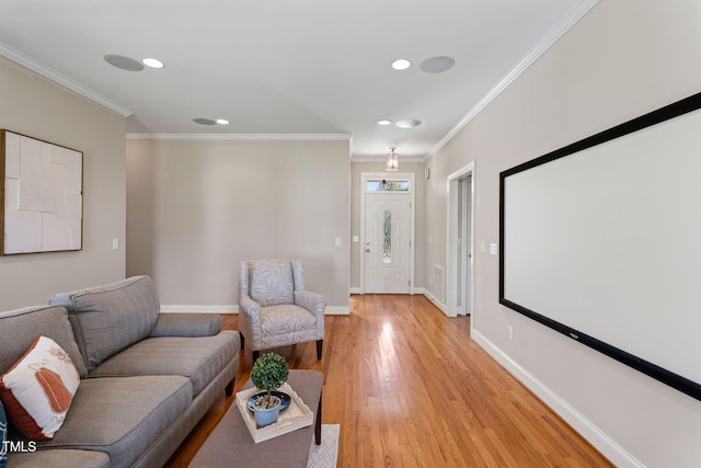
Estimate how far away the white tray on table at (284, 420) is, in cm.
133.6
